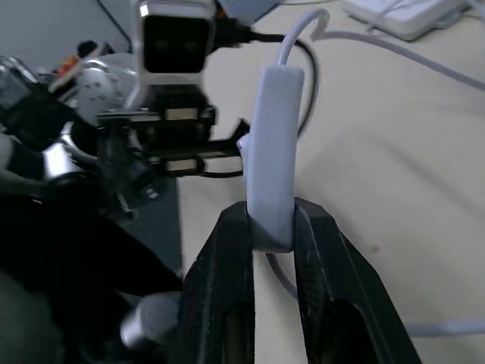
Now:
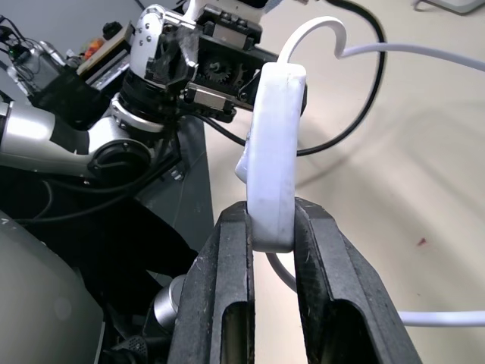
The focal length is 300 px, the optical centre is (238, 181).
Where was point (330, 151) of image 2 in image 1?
hidden
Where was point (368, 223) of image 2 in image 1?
hidden
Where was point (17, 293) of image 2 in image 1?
out of view
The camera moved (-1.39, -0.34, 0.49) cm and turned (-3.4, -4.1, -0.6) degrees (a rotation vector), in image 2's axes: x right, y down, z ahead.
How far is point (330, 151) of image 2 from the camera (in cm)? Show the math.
Same point in image 1: hidden, so can't triangulate
Depth by eye ≈ 30.0 cm
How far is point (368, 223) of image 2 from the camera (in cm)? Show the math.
Same point in image 1: hidden, so can't triangulate
Depth by eye ≈ 23.2 cm
